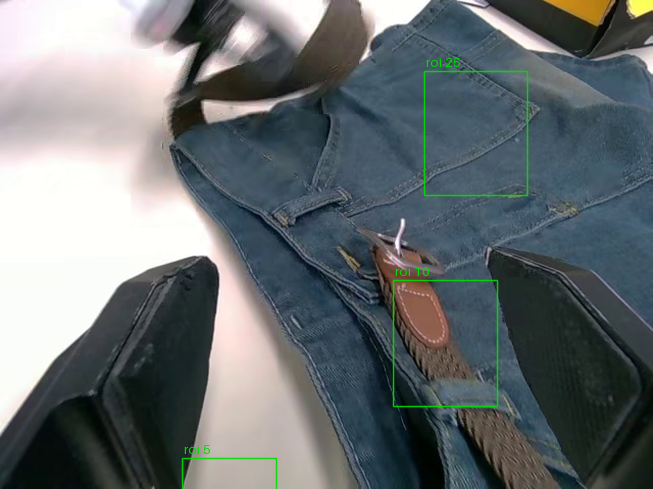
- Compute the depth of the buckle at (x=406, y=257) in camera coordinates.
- ~0.187 metres
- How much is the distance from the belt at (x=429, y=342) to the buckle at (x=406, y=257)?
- ~0.049 metres
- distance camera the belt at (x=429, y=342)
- ~0.149 metres
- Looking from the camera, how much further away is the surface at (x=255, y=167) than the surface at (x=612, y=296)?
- ~0.186 metres
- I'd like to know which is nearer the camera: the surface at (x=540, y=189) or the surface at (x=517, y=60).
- the surface at (x=540, y=189)
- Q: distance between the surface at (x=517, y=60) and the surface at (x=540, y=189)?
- ~0.176 metres
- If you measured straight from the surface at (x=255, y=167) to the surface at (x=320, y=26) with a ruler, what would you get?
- ~0.089 metres
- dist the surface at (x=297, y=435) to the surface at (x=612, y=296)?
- ~0.118 metres
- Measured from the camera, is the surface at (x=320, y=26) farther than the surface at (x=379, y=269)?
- yes
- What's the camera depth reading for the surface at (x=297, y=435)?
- ~0.147 metres
